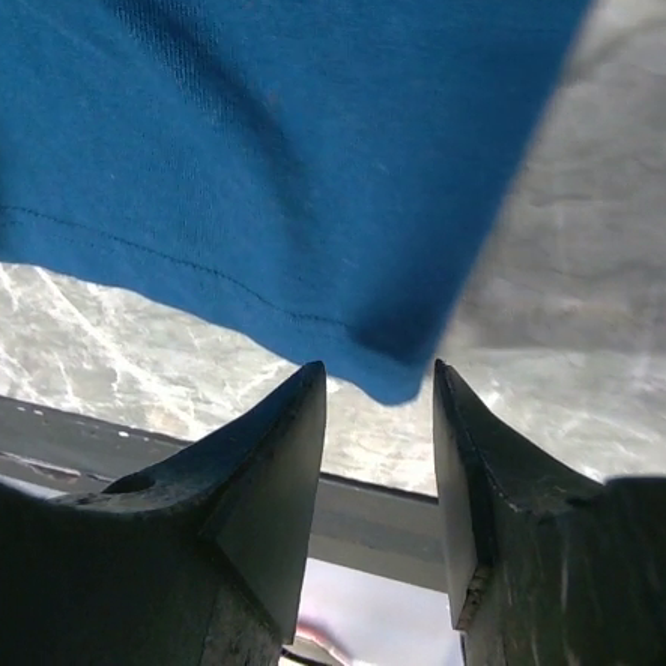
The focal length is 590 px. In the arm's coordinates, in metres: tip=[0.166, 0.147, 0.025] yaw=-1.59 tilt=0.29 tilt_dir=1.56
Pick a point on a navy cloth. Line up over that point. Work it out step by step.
Navy cloth: at (268, 139)
Where the gripper would land: (394, 332)
Error right in the image ≈ -0.027 m
Error up in the image ≈ 0.054 m
Image right, in the arm's axes = (cos(yaw), sin(yaw)) = (cos(-1.59), sin(-1.59)) = (-0.019, -1.000)
Image up, in the arm's axes = (-sin(yaw), cos(yaw)) = (1.000, -0.019)
Move = error right * image right + error up * image up = -0.027 * (-0.019, -1.000) + 0.054 * (1.000, -0.019) = (0.055, 0.026) m
Target = tip + move = (0.166, 0.147) + (0.055, 0.026) = (0.221, 0.173) m
Length of the move = sqrt(0.055^2 + 0.026^2) = 0.061 m
Lined up already (within 0.02 m)? 0.061 >= 0.02, so no
